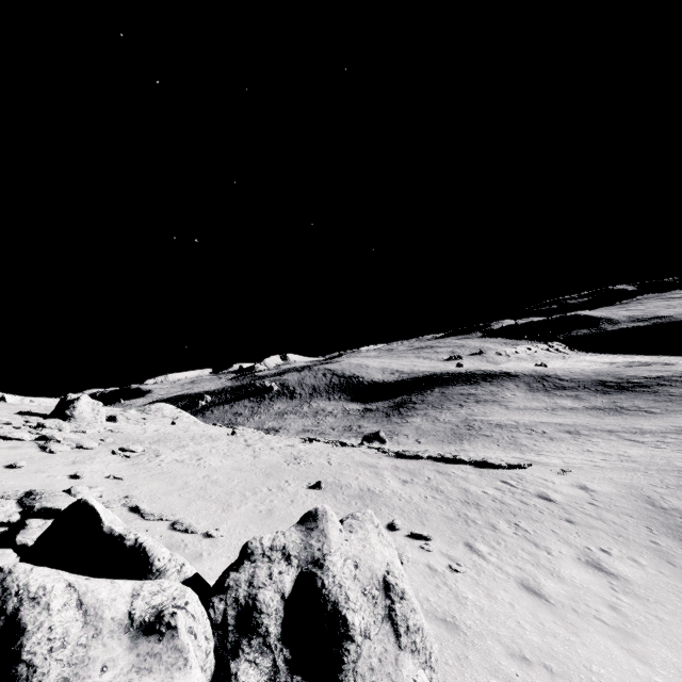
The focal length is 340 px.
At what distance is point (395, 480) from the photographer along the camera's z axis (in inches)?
703

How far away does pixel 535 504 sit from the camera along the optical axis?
1508cm

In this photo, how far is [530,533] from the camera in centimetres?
1256

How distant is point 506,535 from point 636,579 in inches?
140

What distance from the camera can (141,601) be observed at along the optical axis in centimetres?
399

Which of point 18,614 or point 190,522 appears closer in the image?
point 18,614

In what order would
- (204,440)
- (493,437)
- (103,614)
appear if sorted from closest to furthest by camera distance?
(103,614) < (204,440) < (493,437)

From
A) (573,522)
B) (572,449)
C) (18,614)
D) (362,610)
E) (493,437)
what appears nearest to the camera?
(18,614)

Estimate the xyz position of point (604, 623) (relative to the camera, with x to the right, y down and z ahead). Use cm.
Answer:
(623, 668, 805)

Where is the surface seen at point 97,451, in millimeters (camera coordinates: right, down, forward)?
(-12719, 5761, 17812)

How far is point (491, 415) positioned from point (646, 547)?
4380 centimetres

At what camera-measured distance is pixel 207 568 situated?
8.20 m

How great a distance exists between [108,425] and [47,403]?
15.1 m

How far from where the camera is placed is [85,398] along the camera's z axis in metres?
26.3

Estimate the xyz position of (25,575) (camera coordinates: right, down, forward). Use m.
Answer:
(-3.36, 2.50, 3.62)

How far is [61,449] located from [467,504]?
1906cm

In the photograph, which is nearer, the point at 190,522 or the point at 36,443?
the point at 190,522

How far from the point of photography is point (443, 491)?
53.6ft

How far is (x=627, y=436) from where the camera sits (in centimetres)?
3466

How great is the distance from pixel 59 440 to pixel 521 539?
21744 millimetres

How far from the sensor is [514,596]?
28.8ft

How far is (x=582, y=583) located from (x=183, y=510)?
40.7 ft

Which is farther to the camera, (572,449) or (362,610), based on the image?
(572,449)
